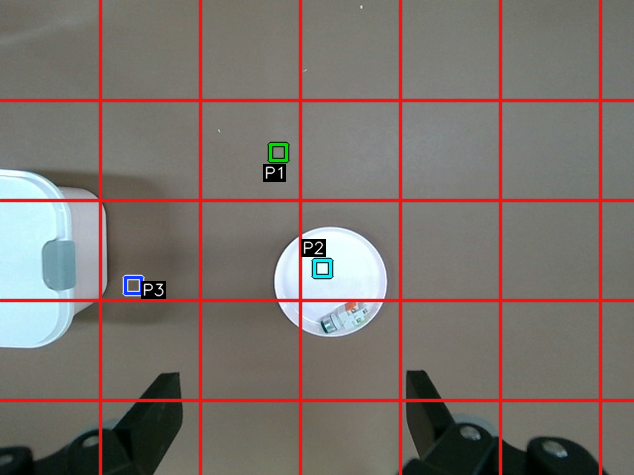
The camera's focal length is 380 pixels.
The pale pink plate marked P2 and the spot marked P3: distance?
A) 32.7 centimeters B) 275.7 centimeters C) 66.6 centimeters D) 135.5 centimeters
A
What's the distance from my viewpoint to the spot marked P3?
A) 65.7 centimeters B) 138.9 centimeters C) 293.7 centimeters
A
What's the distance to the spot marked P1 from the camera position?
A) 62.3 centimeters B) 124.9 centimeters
A
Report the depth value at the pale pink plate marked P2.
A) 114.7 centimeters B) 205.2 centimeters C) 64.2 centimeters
C
